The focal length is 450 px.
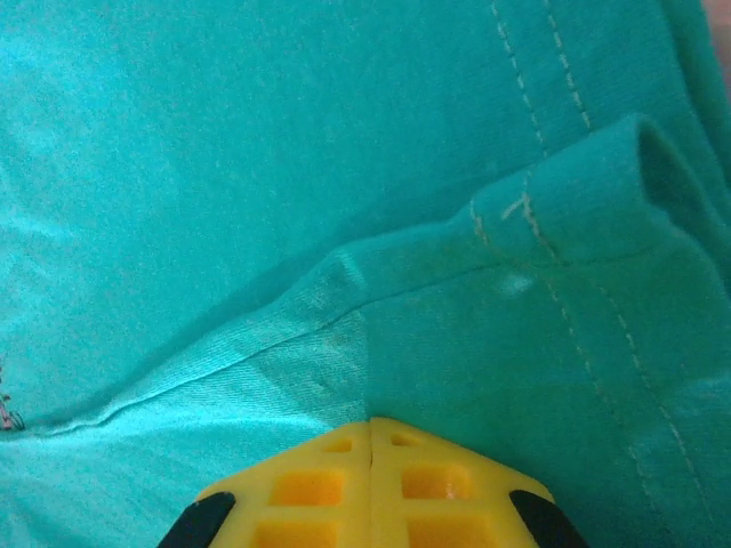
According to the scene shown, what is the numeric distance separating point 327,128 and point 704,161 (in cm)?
6.0

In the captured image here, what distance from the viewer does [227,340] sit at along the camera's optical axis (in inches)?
4.17

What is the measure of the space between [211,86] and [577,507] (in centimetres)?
11.0

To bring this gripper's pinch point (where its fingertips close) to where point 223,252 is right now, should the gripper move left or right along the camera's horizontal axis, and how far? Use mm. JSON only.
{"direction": "left", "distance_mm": 36}

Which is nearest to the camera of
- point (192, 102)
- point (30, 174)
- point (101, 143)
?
point (192, 102)

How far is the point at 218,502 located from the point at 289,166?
6.2 cm

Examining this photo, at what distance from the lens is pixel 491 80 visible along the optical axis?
0.07 m

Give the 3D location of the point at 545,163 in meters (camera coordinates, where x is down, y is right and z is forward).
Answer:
(-0.016, 0.026, 0.065)

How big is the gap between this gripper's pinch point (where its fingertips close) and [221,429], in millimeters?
49

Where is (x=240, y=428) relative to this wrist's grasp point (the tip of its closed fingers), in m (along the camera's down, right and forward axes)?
(0.005, -0.034, 0.022)

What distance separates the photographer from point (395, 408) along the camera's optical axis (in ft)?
0.29

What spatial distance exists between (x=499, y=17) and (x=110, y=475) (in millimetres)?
187

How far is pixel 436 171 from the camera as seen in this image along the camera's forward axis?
77 millimetres

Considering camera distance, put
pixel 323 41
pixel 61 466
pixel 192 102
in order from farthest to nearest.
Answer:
1. pixel 61 466
2. pixel 192 102
3. pixel 323 41

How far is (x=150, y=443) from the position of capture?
141 mm

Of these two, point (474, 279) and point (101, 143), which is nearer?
point (474, 279)

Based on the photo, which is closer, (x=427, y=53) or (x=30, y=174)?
(x=427, y=53)

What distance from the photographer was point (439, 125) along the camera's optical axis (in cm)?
7.5

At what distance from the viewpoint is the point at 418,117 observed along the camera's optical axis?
7.6cm

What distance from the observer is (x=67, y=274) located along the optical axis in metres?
0.15

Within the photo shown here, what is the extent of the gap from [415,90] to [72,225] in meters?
0.12

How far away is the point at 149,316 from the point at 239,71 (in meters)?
0.08

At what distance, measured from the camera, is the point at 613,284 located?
65 millimetres

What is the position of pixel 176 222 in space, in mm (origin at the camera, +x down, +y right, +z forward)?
(-14, -49, 115)

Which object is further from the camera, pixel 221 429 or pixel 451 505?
pixel 221 429

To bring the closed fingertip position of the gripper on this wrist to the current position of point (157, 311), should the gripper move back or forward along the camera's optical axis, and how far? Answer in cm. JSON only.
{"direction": "forward", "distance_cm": 3.5}

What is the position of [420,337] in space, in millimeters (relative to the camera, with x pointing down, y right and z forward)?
(12, 10, 83)
